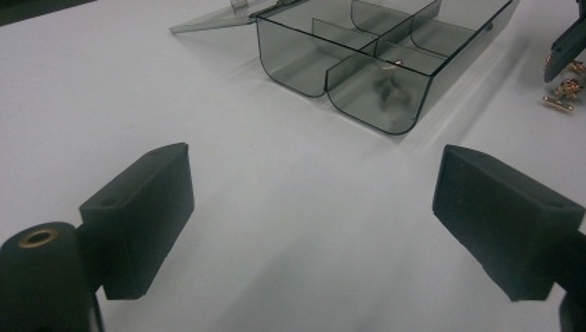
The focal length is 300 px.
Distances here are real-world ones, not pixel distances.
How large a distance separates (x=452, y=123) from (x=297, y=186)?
0.111 m

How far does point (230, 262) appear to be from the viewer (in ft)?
0.414

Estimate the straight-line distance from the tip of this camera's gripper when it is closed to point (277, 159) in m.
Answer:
0.061

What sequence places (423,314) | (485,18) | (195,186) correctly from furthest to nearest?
1. (485,18)
2. (195,186)
3. (423,314)

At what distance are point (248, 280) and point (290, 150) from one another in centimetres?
7.9

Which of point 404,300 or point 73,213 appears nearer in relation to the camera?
point 404,300

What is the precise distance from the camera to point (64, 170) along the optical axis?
0.164 metres

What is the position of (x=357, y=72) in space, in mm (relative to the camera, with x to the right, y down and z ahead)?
(36, -53, 169)

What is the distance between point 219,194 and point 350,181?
68 millimetres

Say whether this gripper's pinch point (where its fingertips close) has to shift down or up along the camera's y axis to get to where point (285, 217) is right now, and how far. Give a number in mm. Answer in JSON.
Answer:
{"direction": "down", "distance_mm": 22}

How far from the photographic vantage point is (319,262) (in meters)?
0.126

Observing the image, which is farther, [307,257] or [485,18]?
[485,18]

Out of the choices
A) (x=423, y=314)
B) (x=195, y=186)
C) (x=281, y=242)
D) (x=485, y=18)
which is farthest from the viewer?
(x=485, y=18)

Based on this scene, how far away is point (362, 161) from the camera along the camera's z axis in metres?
0.167

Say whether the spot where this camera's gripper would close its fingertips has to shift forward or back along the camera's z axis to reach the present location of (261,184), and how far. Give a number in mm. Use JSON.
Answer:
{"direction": "forward", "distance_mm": 45}

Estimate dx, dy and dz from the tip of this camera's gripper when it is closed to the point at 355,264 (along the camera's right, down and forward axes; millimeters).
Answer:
(16, 39, 14)

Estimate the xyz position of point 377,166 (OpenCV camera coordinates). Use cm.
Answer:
(4.6, 0.0, 16.4)

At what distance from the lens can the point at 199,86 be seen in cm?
22.3

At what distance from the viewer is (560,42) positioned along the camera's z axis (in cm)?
19.9

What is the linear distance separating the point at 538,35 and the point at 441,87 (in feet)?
0.617

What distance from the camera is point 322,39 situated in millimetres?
172

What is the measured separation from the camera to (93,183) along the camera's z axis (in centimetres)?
15.7

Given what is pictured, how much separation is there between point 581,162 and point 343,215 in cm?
14.0

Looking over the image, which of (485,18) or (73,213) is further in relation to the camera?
(485,18)

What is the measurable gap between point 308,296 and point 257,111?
12.6cm

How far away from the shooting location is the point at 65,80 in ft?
0.755

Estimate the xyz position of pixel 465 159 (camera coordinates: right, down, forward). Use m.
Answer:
(0.042, -0.002, 0.073)
